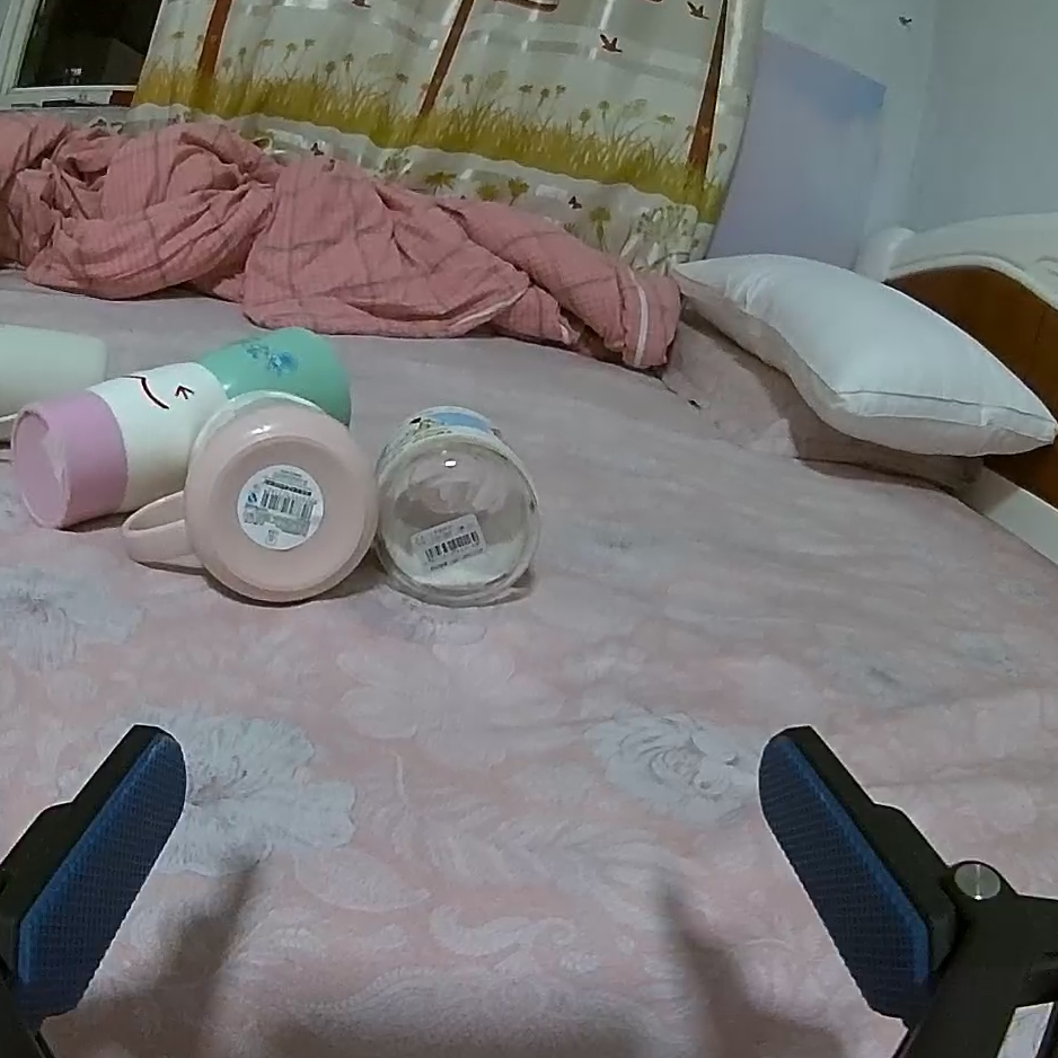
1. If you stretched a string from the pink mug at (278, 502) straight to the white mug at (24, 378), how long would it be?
Around 219 mm.
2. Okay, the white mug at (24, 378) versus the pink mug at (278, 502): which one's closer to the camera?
The pink mug.
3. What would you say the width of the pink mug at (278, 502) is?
Around 82 mm.
